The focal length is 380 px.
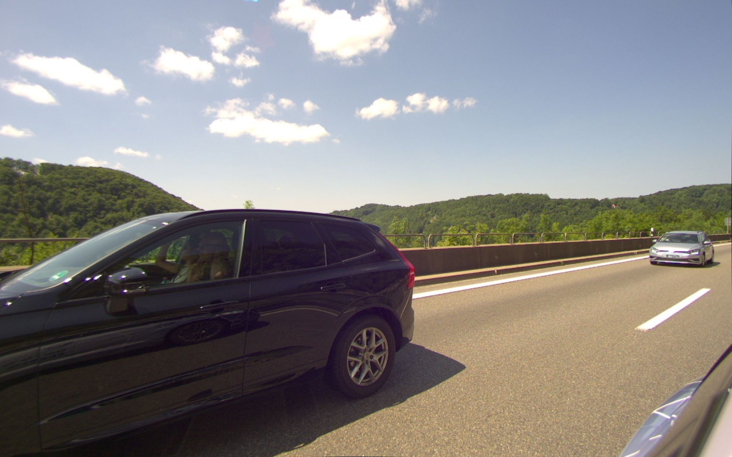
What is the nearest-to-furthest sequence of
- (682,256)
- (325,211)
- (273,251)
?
(273,251)
(325,211)
(682,256)

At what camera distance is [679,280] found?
35.4 ft

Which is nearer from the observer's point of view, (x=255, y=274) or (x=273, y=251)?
(x=273, y=251)

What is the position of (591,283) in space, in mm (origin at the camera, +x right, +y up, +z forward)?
(6168, -1531, 10155)

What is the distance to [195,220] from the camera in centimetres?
293

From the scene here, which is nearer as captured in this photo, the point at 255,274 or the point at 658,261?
the point at 255,274

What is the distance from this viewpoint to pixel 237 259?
3.22 meters

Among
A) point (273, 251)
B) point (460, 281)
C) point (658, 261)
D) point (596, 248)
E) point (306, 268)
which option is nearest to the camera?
point (273, 251)

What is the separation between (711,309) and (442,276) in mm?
5323

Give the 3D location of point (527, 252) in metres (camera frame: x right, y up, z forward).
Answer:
(6.43, -1.06, 14.65)

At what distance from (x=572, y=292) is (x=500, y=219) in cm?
2675

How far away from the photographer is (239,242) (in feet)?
10.3

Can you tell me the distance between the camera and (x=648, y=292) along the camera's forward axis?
870cm

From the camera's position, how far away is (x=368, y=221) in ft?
12.2

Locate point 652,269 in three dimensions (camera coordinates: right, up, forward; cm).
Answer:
(1053, -157, 1370)

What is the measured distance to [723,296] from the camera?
8401 mm

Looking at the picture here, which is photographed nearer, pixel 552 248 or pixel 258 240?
pixel 258 240

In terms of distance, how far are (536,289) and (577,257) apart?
343 inches

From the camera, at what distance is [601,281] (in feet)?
34.8

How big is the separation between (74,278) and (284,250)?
1475mm

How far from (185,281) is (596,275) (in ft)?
39.3

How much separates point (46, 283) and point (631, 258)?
72.6ft

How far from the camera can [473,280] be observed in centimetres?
1043
